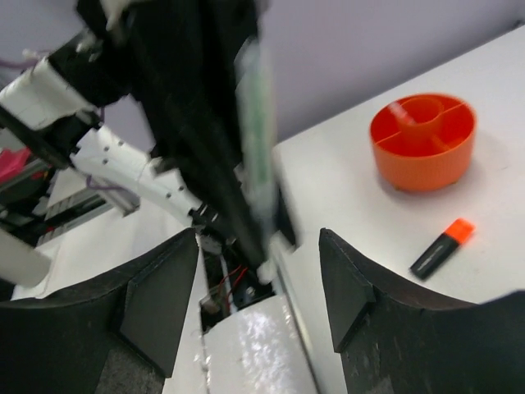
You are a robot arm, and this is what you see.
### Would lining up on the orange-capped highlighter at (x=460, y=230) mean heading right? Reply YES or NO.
YES

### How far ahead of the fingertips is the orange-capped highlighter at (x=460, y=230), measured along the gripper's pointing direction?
17.0 cm

